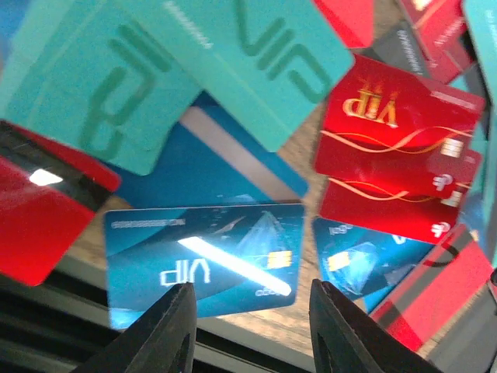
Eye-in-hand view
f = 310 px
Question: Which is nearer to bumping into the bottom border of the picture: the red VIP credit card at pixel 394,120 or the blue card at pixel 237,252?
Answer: the blue card

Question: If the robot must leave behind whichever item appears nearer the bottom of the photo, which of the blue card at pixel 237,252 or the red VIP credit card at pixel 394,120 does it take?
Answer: the red VIP credit card

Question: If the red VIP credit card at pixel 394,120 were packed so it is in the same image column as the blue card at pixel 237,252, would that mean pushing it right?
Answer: no

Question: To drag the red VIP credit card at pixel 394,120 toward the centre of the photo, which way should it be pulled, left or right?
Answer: left

